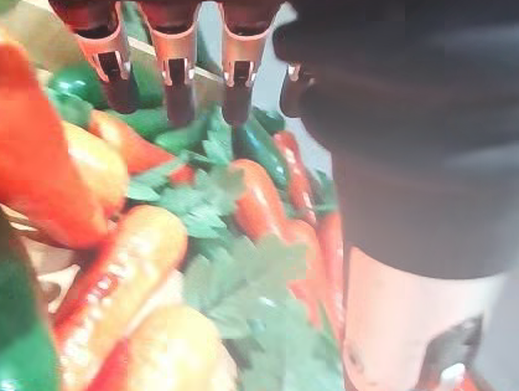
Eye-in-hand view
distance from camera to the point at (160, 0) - 81 mm
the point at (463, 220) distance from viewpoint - 69 mm
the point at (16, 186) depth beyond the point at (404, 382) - 35 mm
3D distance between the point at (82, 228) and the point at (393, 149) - 167 mm
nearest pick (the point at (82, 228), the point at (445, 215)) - The point at (445, 215)
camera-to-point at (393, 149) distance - 64 mm
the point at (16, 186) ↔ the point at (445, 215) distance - 138 mm
